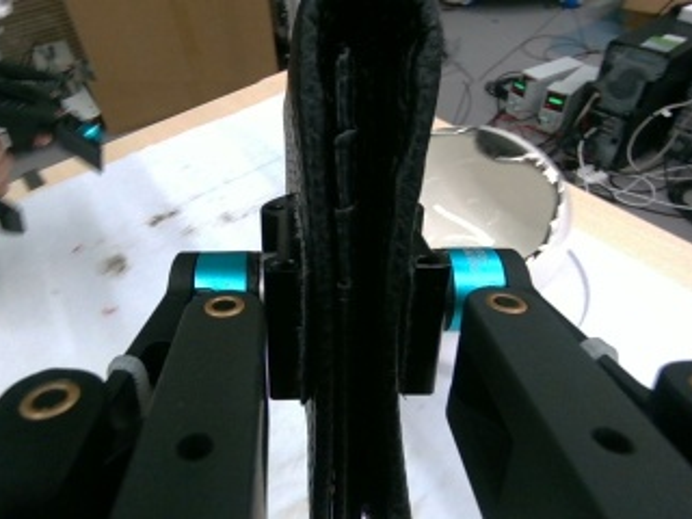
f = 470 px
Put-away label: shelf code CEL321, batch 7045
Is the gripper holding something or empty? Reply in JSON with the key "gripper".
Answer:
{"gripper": "holding something"}
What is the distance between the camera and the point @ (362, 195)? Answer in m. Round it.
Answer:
around 0.08 m
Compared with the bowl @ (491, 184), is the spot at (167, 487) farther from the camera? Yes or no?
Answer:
no
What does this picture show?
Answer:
A black robot gripper with teal bands holds a dark, leathery-looking object over a white-covered table, with a round container behind it and electronics and cables in the background.
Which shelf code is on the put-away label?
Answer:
CEL321
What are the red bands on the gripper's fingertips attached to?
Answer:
The bands are teal, not red; they're on the black fingers.
